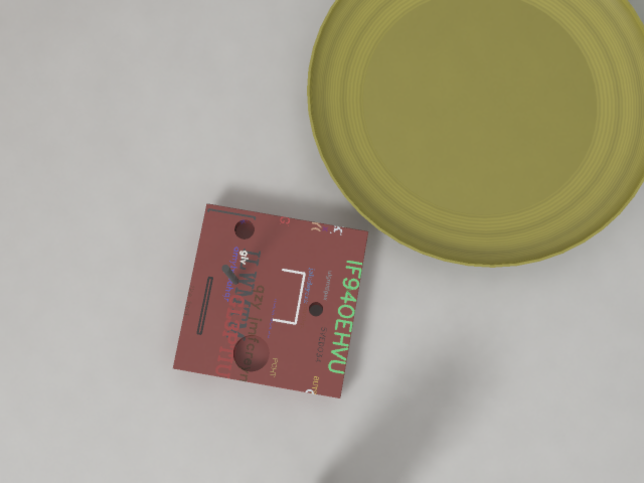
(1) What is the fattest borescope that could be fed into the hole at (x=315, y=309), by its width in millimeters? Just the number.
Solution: 10
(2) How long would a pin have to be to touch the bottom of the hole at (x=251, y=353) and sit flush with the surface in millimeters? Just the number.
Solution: 8
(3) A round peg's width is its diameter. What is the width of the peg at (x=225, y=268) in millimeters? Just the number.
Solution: 5
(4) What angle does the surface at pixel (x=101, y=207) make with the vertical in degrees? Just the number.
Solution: 90
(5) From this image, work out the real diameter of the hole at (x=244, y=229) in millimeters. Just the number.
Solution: 13
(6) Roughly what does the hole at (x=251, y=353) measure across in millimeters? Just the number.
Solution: 24
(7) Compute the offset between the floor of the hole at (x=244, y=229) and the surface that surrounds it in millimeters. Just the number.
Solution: 10
